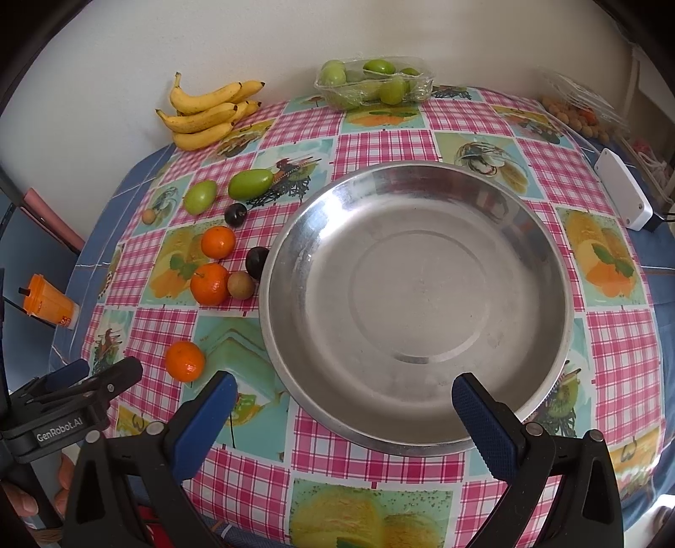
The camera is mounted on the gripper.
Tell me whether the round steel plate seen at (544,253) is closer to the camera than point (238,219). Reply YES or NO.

YES

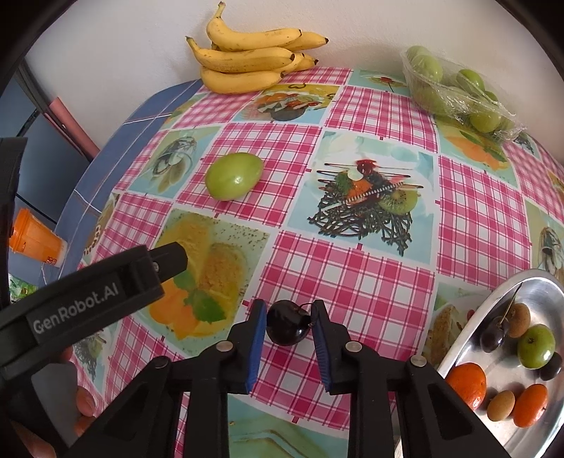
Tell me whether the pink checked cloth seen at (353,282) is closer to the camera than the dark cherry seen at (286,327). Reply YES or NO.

NO

